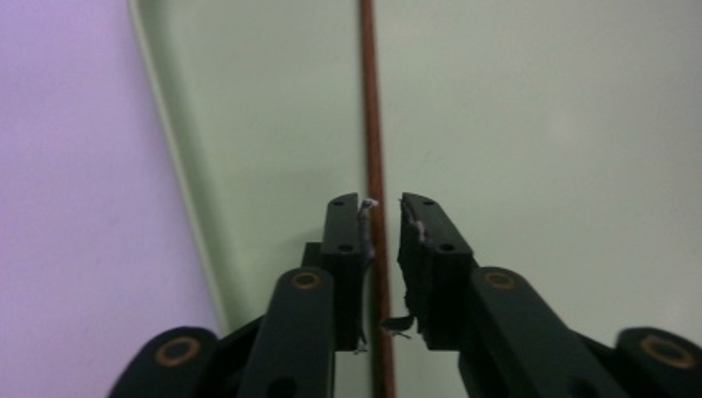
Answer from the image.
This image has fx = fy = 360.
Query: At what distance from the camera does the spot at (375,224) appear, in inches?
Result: Roughly 4.6 in
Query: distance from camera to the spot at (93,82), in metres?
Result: Roughly 0.118 m
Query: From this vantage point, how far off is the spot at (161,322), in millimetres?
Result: Roughly 114 mm
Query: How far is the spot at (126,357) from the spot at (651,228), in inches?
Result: Roughly 8.4 in
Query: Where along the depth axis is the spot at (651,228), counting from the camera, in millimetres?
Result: Roughly 158 mm
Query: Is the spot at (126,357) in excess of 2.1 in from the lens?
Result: Yep
